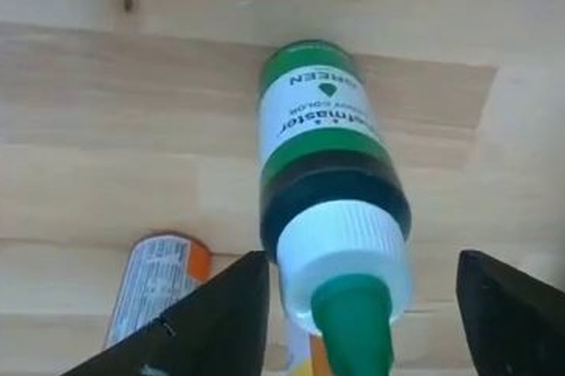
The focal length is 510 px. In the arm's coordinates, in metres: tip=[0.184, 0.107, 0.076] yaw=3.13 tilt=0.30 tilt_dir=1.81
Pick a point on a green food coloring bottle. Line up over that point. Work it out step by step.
Green food coloring bottle: at (327, 180)
Going straight down, the gripper lands at: (376, 279)
Gap right in the image ≈ -0.009 m
Gap up in the image ≈ 0.019 m
Image right, in the arm's axes = (cos(yaw), sin(yaw)) = (cos(3.13), sin(3.13)) = (-1.000, 0.012)
Image up, in the arm's axes = (-sin(yaw), cos(yaw)) = (-0.012, -1.000)
Move = gap right × image right + gap up × image up = -0.009 × (-1.000, 0.012) + 0.019 × (-0.012, -1.000) = (0.009, -0.019) m
Goal = tip + move = (0.184, 0.107) + (0.009, -0.019) = (0.193, 0.088) m
Distance to move = √(0.009² + (-0.019)²) = 0.021 m
Lined up before the move (within 0.02 m)? 0.021 ≥ 0.02, so no
